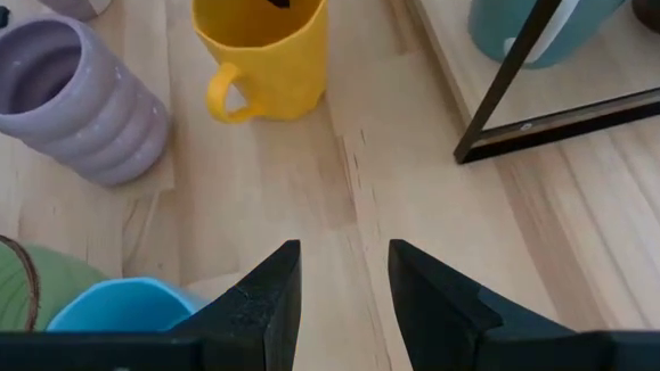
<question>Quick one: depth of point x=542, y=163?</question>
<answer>Roughly 0.283 meters from the viewpoint.</answer>
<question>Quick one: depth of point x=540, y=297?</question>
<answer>Roughly 0.250 meters from the viewpoint.</answer>
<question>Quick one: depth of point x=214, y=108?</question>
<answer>Roughly 0.234 meters from the viewpoint.</answer>
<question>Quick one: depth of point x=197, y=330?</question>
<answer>Roughly 0.056 meters from the viewpoint.</answer>
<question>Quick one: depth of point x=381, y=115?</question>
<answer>Roughly 0.309 meters from the viewpoint.</answer>
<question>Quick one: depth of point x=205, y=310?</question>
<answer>Roughly 0.064 meters from the viewpoint.</answer>
